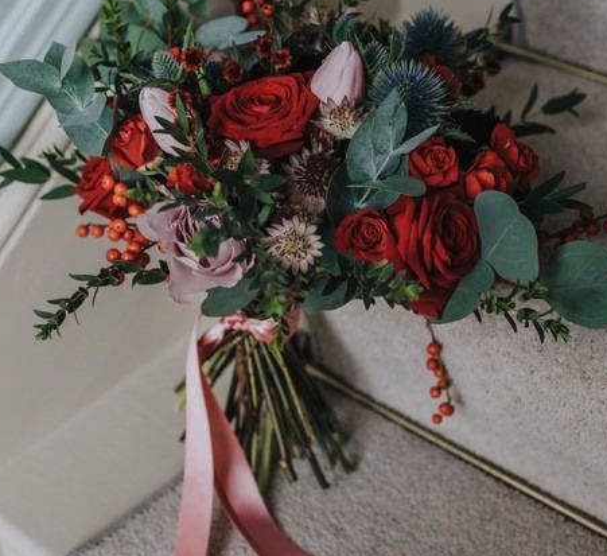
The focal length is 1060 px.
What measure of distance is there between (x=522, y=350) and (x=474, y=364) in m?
0.05

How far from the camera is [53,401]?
3.88 feet

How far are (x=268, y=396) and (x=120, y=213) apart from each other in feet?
0.94

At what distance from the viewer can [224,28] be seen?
0.98 meters

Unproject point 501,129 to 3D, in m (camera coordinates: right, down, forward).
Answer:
(0.16, -0.12, 0.85)

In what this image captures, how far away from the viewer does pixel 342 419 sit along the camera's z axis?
1.18 metres

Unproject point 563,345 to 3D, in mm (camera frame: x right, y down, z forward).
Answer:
(242, 63, 983)

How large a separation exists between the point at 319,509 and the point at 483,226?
408mm

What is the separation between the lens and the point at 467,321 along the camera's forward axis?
1.03m

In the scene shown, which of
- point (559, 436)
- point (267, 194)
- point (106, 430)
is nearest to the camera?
point (267, 194)

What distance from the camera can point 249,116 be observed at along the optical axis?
82 centimetres

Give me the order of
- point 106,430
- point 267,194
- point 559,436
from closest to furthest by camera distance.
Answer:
point 267,194
point 559,436
point 106,430

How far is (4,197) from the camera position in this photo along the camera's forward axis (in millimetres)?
1029

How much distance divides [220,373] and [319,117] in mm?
334

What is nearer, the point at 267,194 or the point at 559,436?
the point at 267,194

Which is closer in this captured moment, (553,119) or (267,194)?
(267,194)

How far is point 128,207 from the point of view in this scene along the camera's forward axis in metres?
0.85

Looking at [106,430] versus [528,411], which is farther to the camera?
[106,430]

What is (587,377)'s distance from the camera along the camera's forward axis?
0.96m

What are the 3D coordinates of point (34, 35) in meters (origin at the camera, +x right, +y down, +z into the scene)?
(-0.26, -0.23, 1.02)

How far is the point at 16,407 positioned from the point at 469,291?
0.55m

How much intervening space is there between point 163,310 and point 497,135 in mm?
528

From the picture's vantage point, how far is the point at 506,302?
86 cm
